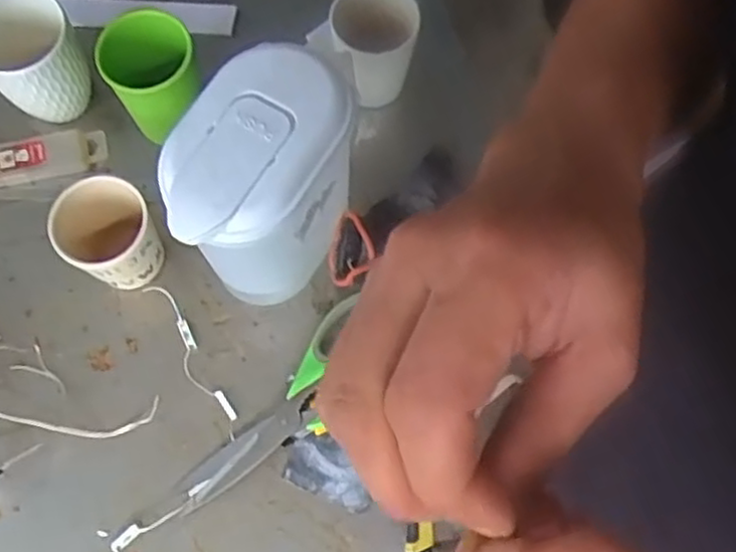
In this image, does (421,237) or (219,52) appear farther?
(219,52)

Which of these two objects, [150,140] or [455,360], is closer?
[455,360]

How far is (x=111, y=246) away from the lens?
1.889ft

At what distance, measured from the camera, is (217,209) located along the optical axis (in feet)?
1.383

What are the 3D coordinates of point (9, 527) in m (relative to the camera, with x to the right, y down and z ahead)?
(-0.275, 0.193, 0.545)

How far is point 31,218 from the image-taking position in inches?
24.48

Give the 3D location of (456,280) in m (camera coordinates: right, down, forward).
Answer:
(0.021, 0.001, 0.176)

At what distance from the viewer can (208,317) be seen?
589 millimetres

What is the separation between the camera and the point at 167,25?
564mm

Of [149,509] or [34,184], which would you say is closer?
[149,509]

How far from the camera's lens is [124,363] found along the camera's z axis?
57.7 cm

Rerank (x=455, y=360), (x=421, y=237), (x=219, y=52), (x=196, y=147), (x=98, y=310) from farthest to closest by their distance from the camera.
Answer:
(x=219, y=52), (x=98, y=310), (x=196, y=147), (x=421, y=237), (x=455, y=360)

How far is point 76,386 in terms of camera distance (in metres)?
0.574

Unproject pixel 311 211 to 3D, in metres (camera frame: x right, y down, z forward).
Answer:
(-0.038, -0.043, 0.483)

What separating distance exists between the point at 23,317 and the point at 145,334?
109 mm

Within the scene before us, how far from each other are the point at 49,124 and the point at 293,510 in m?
0.401

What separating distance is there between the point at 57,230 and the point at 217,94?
0.660 ft

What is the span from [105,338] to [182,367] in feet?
0.229

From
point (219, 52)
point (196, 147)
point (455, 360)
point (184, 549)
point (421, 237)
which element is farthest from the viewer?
point (219, 52)

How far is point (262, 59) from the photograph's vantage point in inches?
17.59

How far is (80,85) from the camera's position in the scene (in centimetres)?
59.9

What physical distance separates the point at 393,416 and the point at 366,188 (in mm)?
472

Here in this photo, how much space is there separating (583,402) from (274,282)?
0.369 meters
